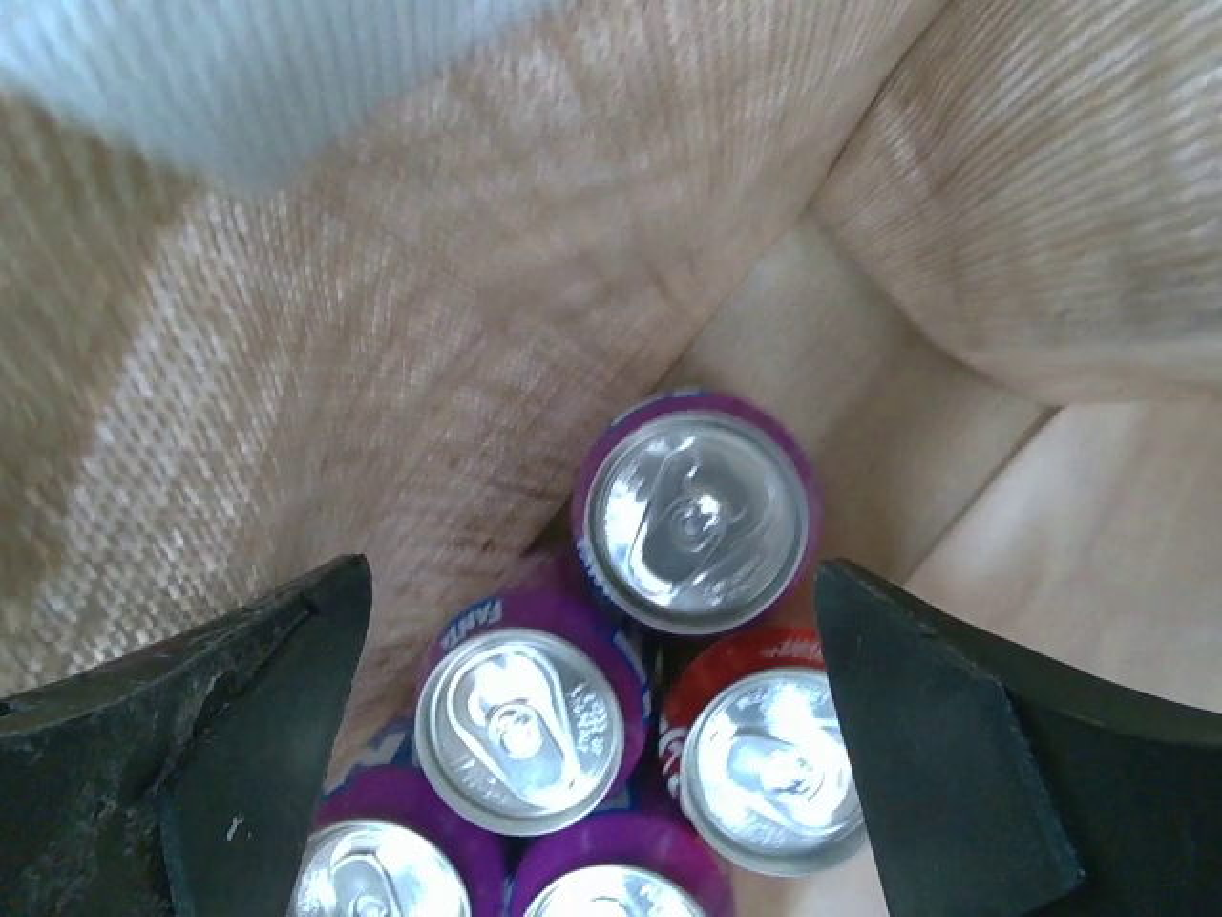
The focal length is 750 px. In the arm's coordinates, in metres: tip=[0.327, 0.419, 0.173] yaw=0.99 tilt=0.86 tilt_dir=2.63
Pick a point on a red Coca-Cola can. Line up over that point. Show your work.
Red Coca-Cola can: pixel (753, 759)
Spot straight below the gripper: (605, 544)
Error right in the image ≈ 0.037 m
Error up in the image ≈ -0.054 m
Image right, in the arm's axes = (cos(yaw), sin(yaw)) = (cos(0.99), sin(0.99)) = (0.549, 0.836)
Image up, in the arm's axes = (-sin(yaw), cos(yaw)) = (-0.836, 0.549)
Move = error right × image right + error up × image up = 0.037 × (0.549, 0.836) + (-0.054) × (-0.836, 0.549) = (0.065, 0.001) m
Target = tip + move = (0.327, 0.419) + (0.065, 0.001) = (0.392, 0.420) m
Distance to move = √(0.065² + 0.001²) = 0.065 m
Lined up before moving (within 0.02 m)? 0.065 ≥ 0.02, so no
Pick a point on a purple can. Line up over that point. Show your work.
Purple can: pixel (697, 501)
Spot straight below the gripper: (605, 544)
Error right in the image ≈ 0.023 m
Error up in the image ≈ 0.011 m
Image right, in the arm's axes = (cos(yaw), sin(yaw)) = (cos(0.99), sin(0.99)) = (0.549, 0.836)
Image up, in the arm's axes = (-sin(yaw), cos(yaw)) = (-0.836, 0.549)
Move = error right × image right + error up × image up = 0.023 × (0.549, 0.836) + 0.011 × (-0.836, 0.549) = (0.003, 0.025) m
Target = tip + move = (0.327, 0.419) + (0.003, 0.025) = (0.330, 0.444) m
Distance to move = √(0.003² + 0.025²) = 0.025 m
Lined up before moving (within 0.02 m)? 0.025 ≥ 0.02, so no
